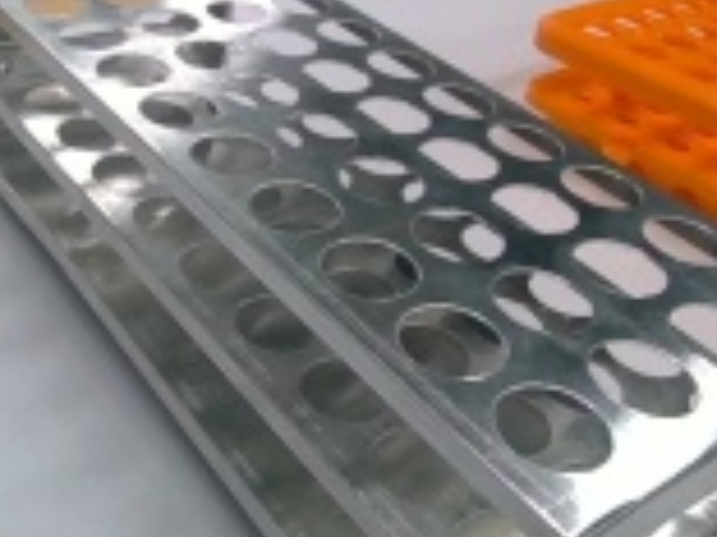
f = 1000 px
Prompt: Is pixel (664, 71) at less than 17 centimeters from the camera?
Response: no

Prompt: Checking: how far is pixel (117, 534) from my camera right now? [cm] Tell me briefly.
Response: The distance from the camera to pixel (117, 534) is 22 centimeters.

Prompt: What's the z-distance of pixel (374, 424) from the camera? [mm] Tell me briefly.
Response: Seen from the camera, pixel (374, 424) lies at a depth of 194 millimeters.

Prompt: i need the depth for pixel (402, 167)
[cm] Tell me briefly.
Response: The depth of pixel (402, 167) is 23 centimeters.

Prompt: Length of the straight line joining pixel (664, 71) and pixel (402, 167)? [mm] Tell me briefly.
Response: A string stretched from pixel (664, 71) to pixel (402, 167) would measure 183 millimeters.

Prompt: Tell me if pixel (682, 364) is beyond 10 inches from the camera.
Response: no

